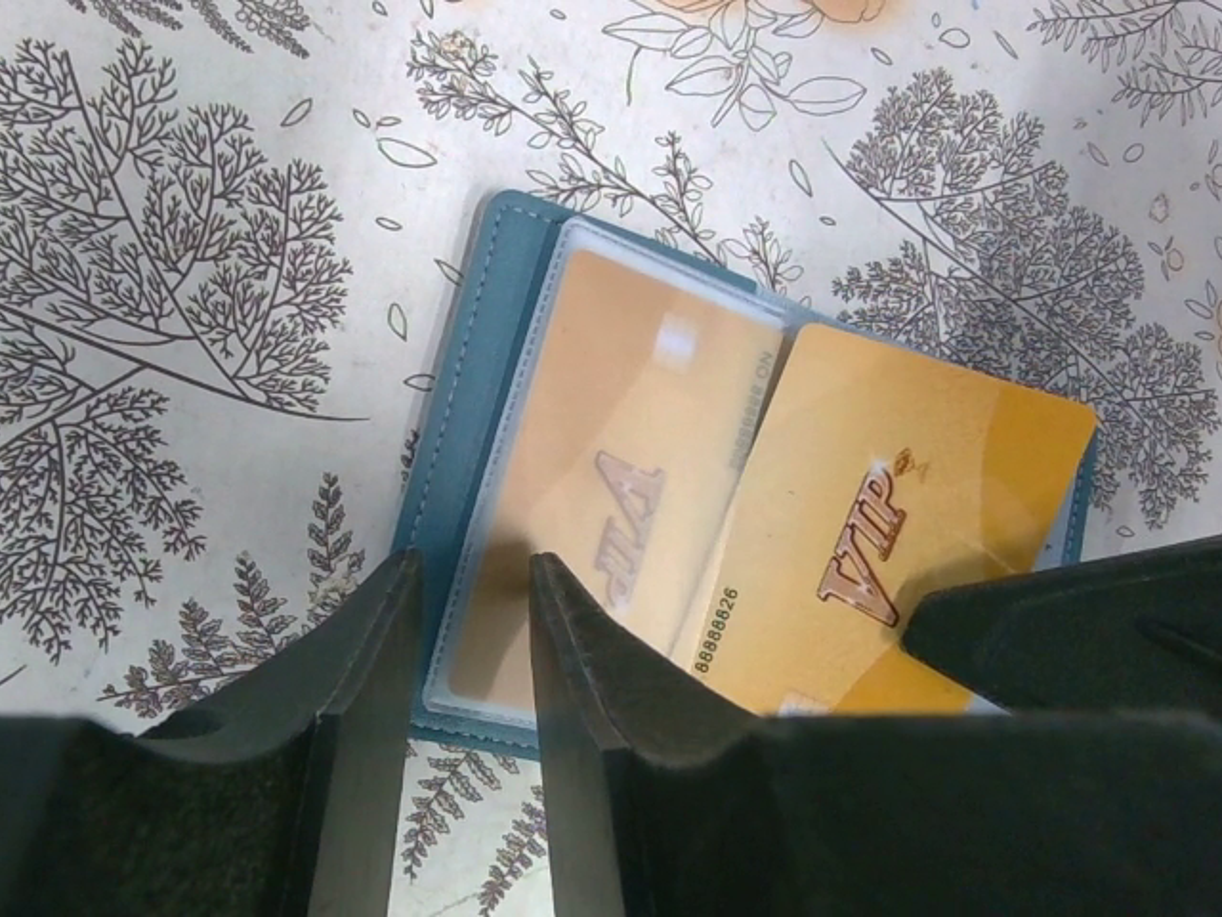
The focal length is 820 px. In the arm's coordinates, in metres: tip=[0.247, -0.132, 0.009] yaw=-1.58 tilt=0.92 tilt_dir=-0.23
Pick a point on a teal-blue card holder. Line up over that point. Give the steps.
Teal-blue card holder: at (459, 440)
Spot straight below the gripper: (472, 568)
Gap right in the image ≈ -0.002 m
Gap up in the image ≈ 0.023 m
Image right, in the arm's axes = (cos(yaw), sin(yaw)) = (cos(-1.58), sin(-1.58)) = (-0.009, -1.000)
Image up, in the arm's axes = (-sin(yaw), cos(yaw)) = (1.000, -0.009)
Move = gap right * image right + gap up * image up = -0.002 * (-0.009, -1.000) + 0.023 * (1.000, -0.009) = (0.023, 0.002) m
Goal = tip + move = (0.247, -0.132) + (0.023, 0.002) = (0.270, -0.130) m
Length of the move = sqrt(0.023^2 + 0.002^2) = 0.023 m
Lined up before moving (within 0.02 m)? 0.023 >= 0.02, so no
